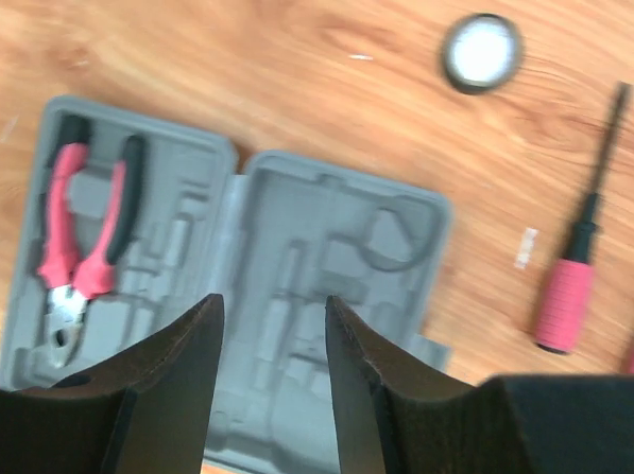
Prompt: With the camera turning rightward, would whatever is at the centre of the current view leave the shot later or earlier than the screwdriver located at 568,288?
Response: Earlier

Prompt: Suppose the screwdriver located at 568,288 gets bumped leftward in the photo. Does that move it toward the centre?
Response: Yes

